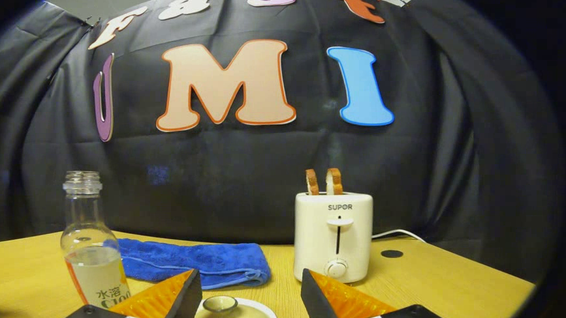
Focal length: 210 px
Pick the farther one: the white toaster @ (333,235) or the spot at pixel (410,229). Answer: spot at pixel (410,229)
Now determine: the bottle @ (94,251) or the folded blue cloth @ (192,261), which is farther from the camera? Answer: folded blue cloth
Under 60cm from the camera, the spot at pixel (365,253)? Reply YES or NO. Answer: YES
